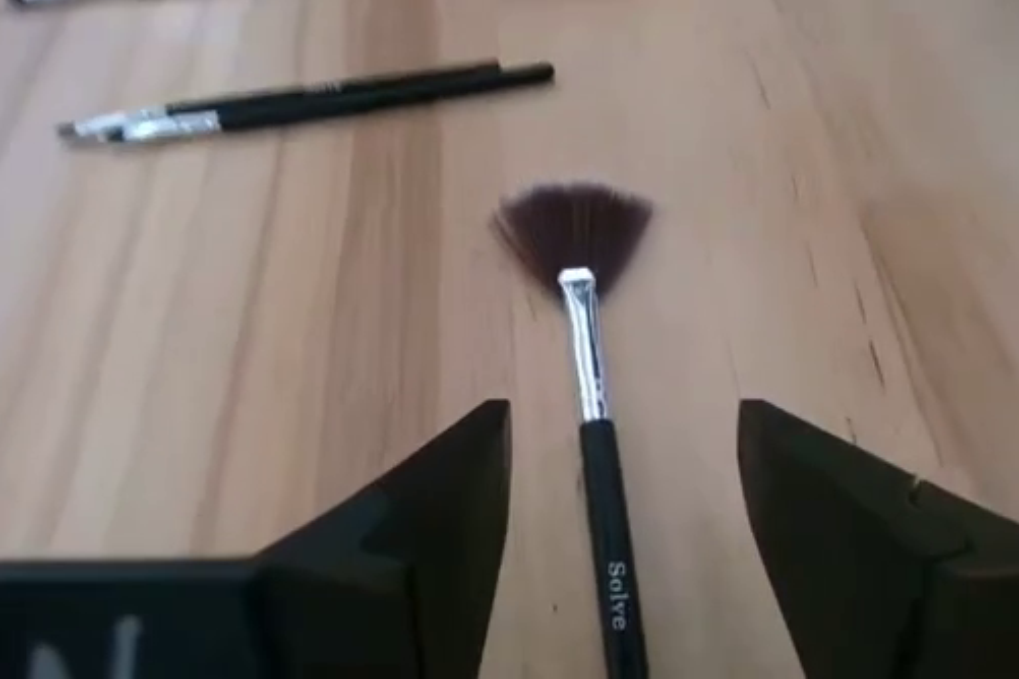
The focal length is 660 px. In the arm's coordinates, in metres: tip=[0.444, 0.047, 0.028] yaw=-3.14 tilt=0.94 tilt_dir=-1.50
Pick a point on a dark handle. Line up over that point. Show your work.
Dark handle: at (601, 464)
Going straight down, the gripper lands at: (633, 496)
Offset right in the image ~ -0.006 m
Offset up in the image ~ 0.006 m
Image right, in the arm's axes = (cos(yaw), sin(yaw)) = (cos(-3.14), sin(-3.14)) = (-1.000, -0.002)
Image up, in the arm's axes = (-sin(yaw), cos(yaw)) = (0.002, -1.000)
Move = offset right * image right + offset up * image up = -0.006 * (-1.000, -0.002) + 0.006 * (0.002, -1.000) = (0.006, -0.006) m
Goal = tip + move = (0.444, 0.047) + (0.006, -0.006) = (0.450, 0.041) m
Distance to move = sqrt(0.006**2 + (-0.006)**2) = 0.008 m
Lined up to begin with (within 0.02 m)? 0.008 < 0.02, so yes
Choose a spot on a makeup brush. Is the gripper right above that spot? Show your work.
Makeup brush: at (570, 228)
Going straight down, the gripper lands at: (633, 496)
Offset right in the image ~ -0.012 m
Offset up in the image ~ 0.071 m
Image right, in the arm's axes = (cos(yaw), sin(yaw)) = (cos(-3.14), sin(-3.14)) = (-1.000, -0.002)
Image up, in the arm's axes = (-sin(yaw), cos(yaw)) = (0.002, -1.000)
Move = offset right * image right + offset up * image up = -0.012 * (-1.000, -0.002) + 0.071 * (0.002, -1.000) = (0.012, -0.071) m
Goal = tip + move = (0.444, 0.047) + (0.012, -0.071) = (0.456, -0.024) m
Distance to move = sqrt(0.012**2 + (-0.071)**2) = 0.072 m
Lined up (within 0.02 m)? 0.072 >= 0.02, so no
